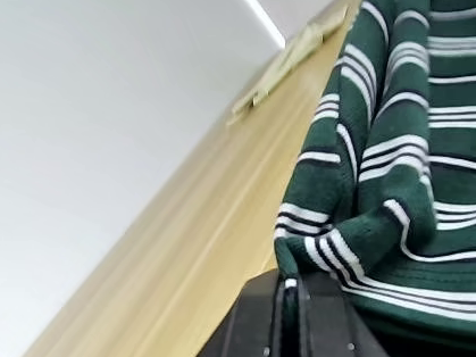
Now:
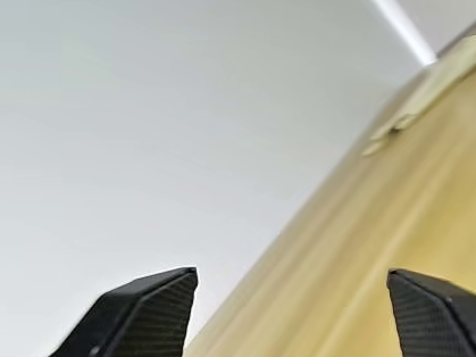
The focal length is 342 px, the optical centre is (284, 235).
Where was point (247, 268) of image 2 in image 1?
[112, 238]
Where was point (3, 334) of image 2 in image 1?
out of view
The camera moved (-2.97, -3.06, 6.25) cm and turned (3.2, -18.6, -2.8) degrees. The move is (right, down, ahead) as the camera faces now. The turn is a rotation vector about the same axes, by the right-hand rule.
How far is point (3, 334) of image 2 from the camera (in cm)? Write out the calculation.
Match in image 1: out of view, so can't triangulate
Depth ≈ 48.8 cm
